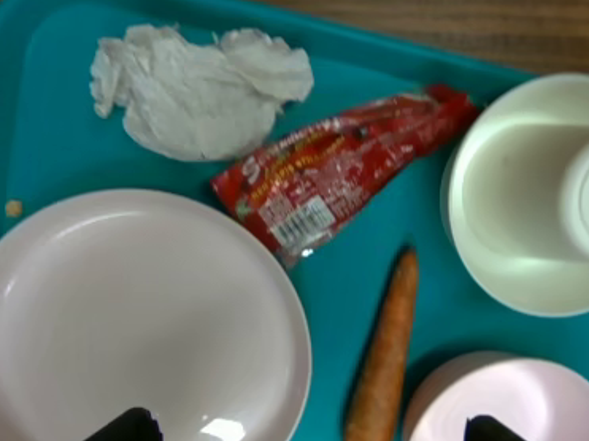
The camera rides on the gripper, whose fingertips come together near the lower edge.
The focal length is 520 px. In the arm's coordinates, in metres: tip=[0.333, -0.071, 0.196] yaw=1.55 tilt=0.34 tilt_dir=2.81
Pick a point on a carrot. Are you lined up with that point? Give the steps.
Carrot: at (372, 413)
Spot straight below the gripper: (275, 272)
Offset right in the picture ~ 0.054 m
Offset up in the picture ~ -0.079 m
Picture right, in the arm's axes = (cos(yaw), sin(yaw)) = (cos(1.55), sin(1.55)) = (0.021, 1.000)
Picture up, in the arm's axes = (-sin(yaw), cos(yaw)) = (-1.000, 0.021)
Move = offset right * picture right + offset up * picture up = 0.054 * (0.021, 1.000) + (-0.079) * (-1.000, 0.021) = (0.080, 0.052) m
Target = tip + move = (0.333, -0.071) + (0.080, 0.052) = (0.413, -0.019) m
Distance to move = sqrt(0.080**2 + 0.052**2) = 0.095 m
Lined up (within 0.02 m)? 0.095 >= 0.02, so no
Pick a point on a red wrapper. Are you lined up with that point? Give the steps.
Red wrapper: at (296, 189)
Spot straight below the gripper: (275, 272)
Offset right in the picture ~ 0.010 m
Offset up in the picture ~ 0.043 m
Picture right, in the arm's axes = (cos(yaw), sin(yaw)) = (cos(1.55), sin(1.55)) = (0.021, 1.000)
Picture up, in the arm's axes = (-sin(yaw), cos(yaw)) = (-1.000, 0.021)
Move = offset right * picture right + offset up * picture up = 0.010 * (0.021, 1.000) + 0.043 * (-1.000, 0.021) = (-0.043, 0.011) m
Target = tip + move = (0.333, -0.071) + (-0.043, 0.011) = (0.290, -0.060) m
Distance to move = sqrt((-0.043)**2 + 0.011**2) = 0.044 m
Lined up (within 0.02 m)? 0.044 >= 0.02, so no
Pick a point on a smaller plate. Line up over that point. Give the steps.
Smaller plate: at (129, 310)
Spot straight below the gripper: (275, 272)
Offset right in the picture ~ -0.080 m
Offset up in the picture ~ -0.024 m
Picture right, in the arm's axes = (cos(yaw), sin(yaw)) = (cos(1.55), sin(1.55)) = (0.021, 1.000)
Picture up, in the arm's axes = (-sin(yaw), cos(yaw)) = (-1.000, 0.021)
Move = offset right * picture right + offset up * picture up = -0.080 * (0.021, 1.000) + (-0.024) * (-1.000, 0.021) = (0.022, -0.081) m
Target = tip + move = (0.333, -0.071) + (0.022, -0.081) = (0.355, -0.152) m
Distance to move = sqrt(0.022**2 + (-0.081)**2) = 0.084 m
Lined up already (within 0.02 m)? 0.084 >= 0.02, so no
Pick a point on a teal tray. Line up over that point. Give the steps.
Teal tray: at (51, 154)
Spot straight below the gripper: (275, 272)
Offset right in the picture ~ -0.118 m
Offset up in the picture ~ 0.060 m
Picture right, in the arm's axes = (cos(yaw), sin(yaw)) = (cos(1.55), sin(1.55)) = (0.021, 1.000)
Picture up, in the arm's axes = (-sin(yaw), cos(yaw)) = (-1.000, 0.021)
Move = offset right * picture right + offset up * picture up = -0.118 * (0.021, 1.000) + 0.060 * (-1.000, 0.021) = (-0.062, -0.117) m
Target = tip + move = (0.333, -0.071) + (-0.062, -0.117) = (0.271, -0.188) m
Distance to move = sqrt((-0.062)**2 + (-0.117)**2) = 0.132 m
Lined up already (within 0.02 m)? 0.132 >= 0.02, so no
